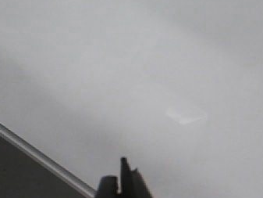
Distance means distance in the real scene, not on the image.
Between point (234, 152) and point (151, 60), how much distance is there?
0.11 m

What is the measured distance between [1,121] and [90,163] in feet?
0.42

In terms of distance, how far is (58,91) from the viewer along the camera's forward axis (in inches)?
15.92

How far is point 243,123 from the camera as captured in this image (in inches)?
12.66

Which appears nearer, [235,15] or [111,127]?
[235,15]

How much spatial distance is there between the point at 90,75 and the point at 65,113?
64 mm

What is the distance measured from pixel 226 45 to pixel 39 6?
179 mm

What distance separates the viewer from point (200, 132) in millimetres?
345

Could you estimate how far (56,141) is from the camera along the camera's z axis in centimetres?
44.2

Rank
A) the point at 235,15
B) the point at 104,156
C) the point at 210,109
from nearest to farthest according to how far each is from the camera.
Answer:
the point at 235,15
the point at 210,109
the point at 104,156

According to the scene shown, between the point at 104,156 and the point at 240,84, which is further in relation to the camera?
the point at 104,156

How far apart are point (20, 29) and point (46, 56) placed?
38 mm

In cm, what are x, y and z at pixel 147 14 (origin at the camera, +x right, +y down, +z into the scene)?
(1.3, -7.0, 31.9)

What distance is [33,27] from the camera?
1.243ft

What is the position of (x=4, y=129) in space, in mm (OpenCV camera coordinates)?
(-158, 38, 473)

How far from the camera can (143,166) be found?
1.310ft

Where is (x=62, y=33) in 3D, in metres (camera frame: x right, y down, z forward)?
(-0.066, -0.063, 0.366)

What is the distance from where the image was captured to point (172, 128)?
0.36 meters

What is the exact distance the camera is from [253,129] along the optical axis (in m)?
0.32

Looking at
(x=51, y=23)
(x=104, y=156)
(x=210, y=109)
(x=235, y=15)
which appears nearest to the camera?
(x=235, y=15)

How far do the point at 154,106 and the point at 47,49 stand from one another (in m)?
0.12

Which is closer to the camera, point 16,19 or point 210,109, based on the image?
point 210,109

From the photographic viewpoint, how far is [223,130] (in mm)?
333
